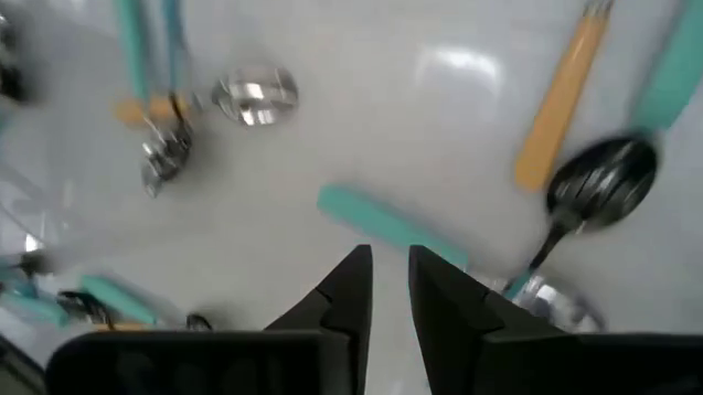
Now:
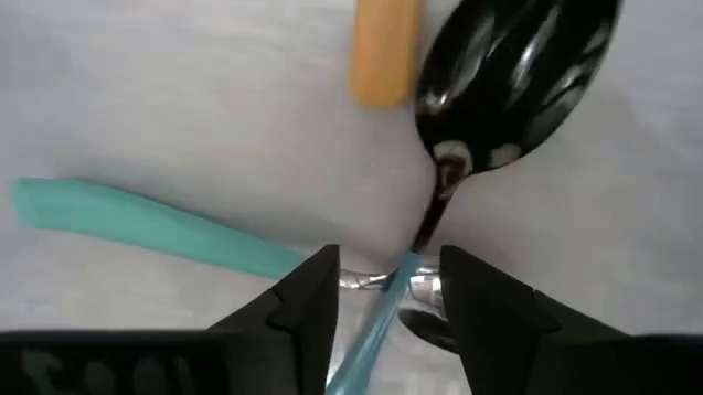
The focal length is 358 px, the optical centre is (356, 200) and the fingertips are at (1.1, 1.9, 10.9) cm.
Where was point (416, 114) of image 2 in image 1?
[547, 194]
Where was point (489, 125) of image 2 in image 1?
[586, 207]
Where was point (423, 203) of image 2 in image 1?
[540, 244]
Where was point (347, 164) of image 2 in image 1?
[500, 213]
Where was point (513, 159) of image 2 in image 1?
[597, 230]
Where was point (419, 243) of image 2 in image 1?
[532, 267]
